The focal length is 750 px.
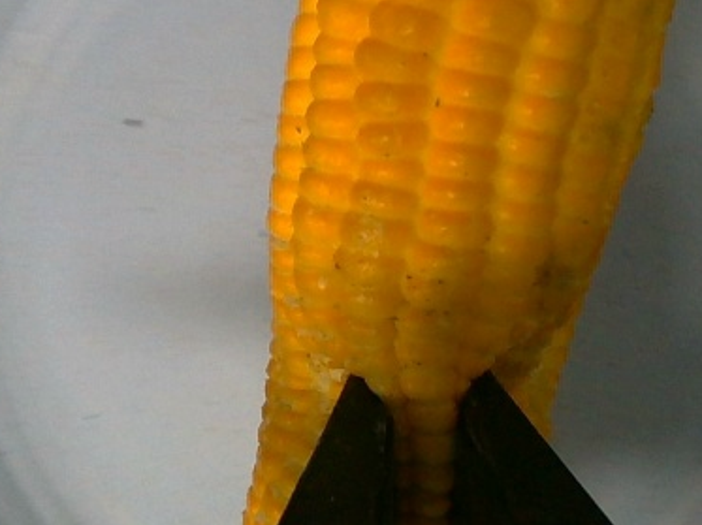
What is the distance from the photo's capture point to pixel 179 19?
152mm

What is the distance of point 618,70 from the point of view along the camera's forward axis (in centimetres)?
8.8

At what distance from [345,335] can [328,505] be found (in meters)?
0.025

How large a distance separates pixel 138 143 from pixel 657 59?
106 mm

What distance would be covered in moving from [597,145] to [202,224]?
9.1cm

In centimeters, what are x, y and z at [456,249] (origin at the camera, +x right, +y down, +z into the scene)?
(1.2, -0.2, 8.9)

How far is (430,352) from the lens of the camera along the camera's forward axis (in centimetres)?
9.0

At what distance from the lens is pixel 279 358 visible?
0.348 ft

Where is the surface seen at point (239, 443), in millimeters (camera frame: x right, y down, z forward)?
(-24, 38, 161)

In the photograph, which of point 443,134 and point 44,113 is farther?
point 44,113

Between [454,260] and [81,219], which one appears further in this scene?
[81,219]

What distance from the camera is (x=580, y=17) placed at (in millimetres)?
85

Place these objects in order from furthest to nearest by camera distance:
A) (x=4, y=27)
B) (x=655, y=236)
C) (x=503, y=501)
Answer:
(x=4, y=27) > (x=655, y=236) > (x=503, y=501)

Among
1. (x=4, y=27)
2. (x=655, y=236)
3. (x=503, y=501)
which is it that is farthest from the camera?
(x=4, y=27)

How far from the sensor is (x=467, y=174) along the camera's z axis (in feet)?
0.286

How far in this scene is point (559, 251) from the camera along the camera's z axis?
9.2 centimetres

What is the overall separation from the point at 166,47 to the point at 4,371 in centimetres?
8.2

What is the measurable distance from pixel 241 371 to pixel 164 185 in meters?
0.043

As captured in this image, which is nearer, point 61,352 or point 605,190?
point 605,190

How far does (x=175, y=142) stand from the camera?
156 millimetres

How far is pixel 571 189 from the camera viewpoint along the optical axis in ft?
0.295

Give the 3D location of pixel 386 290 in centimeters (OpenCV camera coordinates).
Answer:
(0.4, 0.3, 9.0)
